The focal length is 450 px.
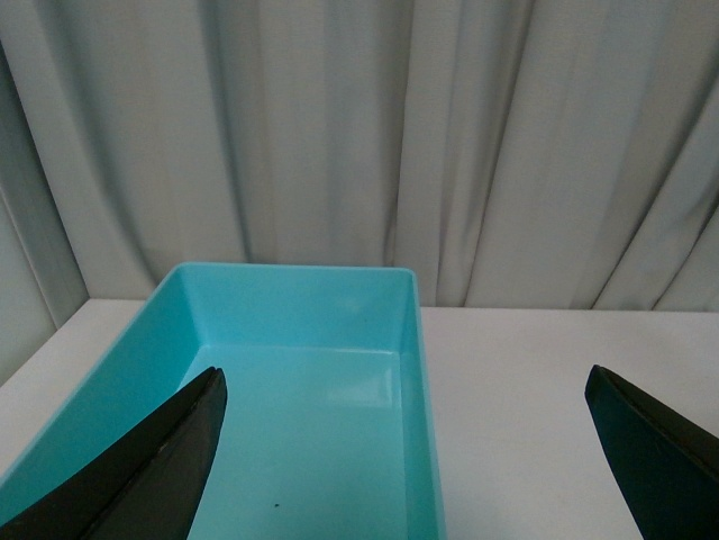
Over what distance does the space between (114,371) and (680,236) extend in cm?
59.3

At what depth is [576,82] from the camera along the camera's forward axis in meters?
0.406

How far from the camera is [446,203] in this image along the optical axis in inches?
19.18

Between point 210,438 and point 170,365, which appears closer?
point 210,438

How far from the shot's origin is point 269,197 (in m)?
0.494

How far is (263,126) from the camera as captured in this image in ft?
1.481

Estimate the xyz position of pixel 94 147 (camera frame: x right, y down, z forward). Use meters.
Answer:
(-0.274, -0.133, 0.461)

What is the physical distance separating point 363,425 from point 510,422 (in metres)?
0.138

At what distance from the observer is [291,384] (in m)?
0.448

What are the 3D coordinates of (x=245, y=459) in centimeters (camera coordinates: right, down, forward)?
(-9.5, 15.2, 37.2)

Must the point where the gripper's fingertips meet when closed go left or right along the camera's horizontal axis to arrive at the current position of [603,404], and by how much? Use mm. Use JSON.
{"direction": "right", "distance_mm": 43}

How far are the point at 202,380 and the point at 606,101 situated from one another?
0.459 meters

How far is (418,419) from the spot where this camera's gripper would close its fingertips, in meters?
0.228

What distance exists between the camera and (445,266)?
536mm

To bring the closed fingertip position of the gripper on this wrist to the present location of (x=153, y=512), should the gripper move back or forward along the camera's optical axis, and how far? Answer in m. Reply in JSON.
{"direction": "back", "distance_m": 0.030}

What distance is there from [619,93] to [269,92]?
0.327m

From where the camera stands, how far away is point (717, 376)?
1.562 ft

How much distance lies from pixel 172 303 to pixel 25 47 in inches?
10.33

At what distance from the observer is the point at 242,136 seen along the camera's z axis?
45.9 centimetres

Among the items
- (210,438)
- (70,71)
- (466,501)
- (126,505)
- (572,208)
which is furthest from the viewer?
(572,208)

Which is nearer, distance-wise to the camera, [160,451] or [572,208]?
[160,451]

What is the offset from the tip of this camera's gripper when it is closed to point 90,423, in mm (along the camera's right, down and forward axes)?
(-196, 81, 208)

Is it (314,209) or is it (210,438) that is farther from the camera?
(314,209)

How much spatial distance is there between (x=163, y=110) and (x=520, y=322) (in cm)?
45.9

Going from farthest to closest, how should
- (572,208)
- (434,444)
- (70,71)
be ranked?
(572,208)
(70,71)
(434,444)

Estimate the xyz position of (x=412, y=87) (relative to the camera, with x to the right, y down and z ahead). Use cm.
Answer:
(4.9, -17.3, 40.8)

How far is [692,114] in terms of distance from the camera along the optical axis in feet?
1.438
